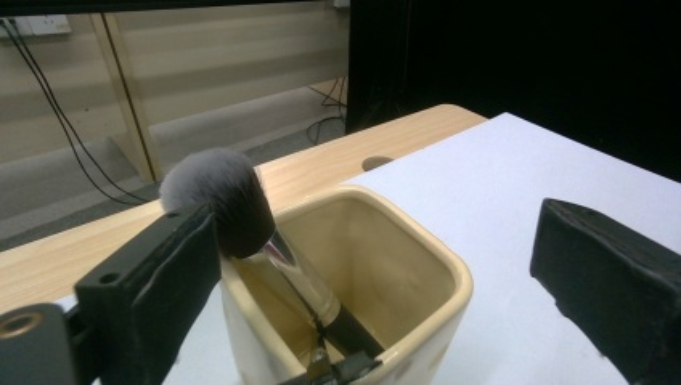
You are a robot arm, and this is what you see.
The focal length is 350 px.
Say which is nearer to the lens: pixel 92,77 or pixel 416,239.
pixel 416,239
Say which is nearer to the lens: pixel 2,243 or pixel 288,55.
pixel 2,243
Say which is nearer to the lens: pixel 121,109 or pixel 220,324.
pixel 220,324
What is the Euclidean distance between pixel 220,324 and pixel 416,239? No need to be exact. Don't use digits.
six inches
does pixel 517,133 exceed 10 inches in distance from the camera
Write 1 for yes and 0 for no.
1
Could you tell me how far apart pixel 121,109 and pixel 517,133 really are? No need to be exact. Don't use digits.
forty-seven inches
